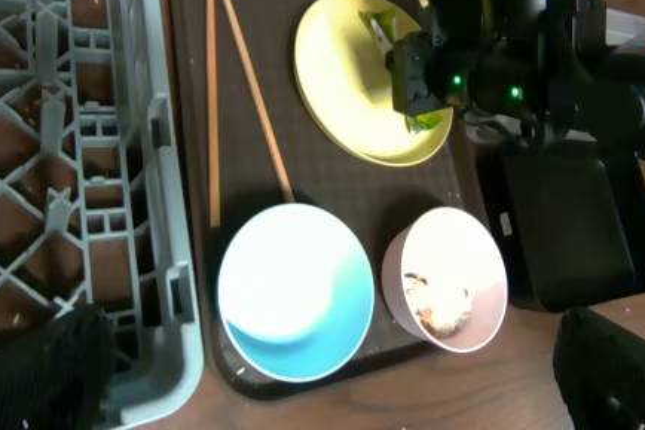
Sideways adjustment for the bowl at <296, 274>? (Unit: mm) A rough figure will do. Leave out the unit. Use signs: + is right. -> -24
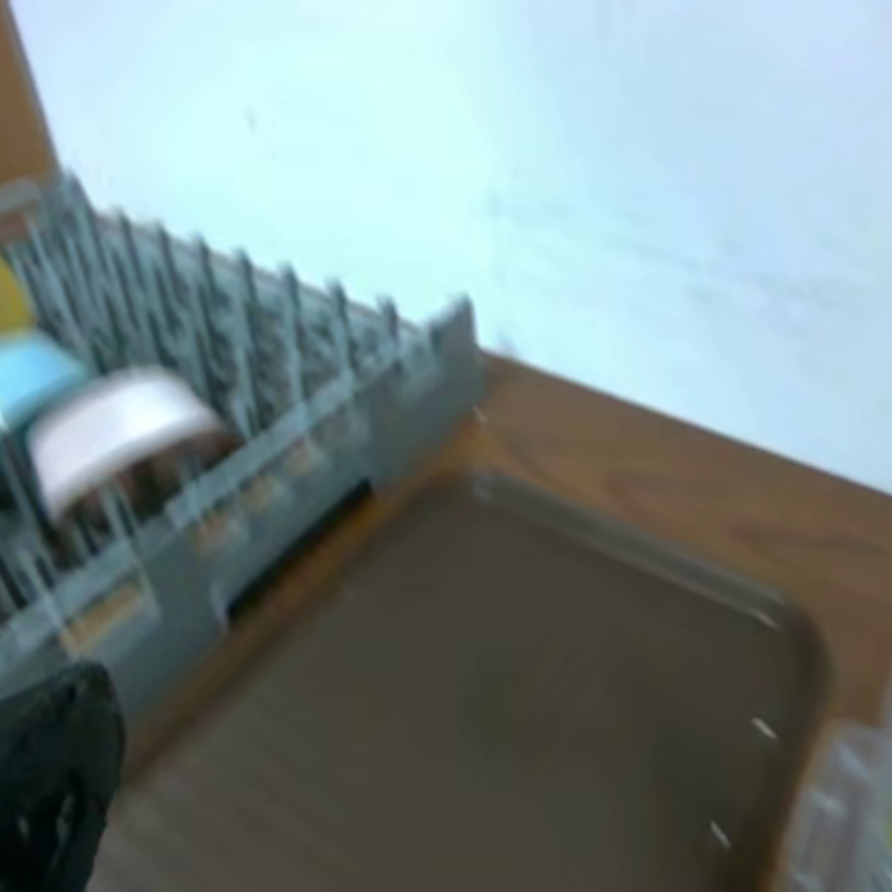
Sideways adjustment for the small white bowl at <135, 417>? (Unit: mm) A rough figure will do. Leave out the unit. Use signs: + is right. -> -217
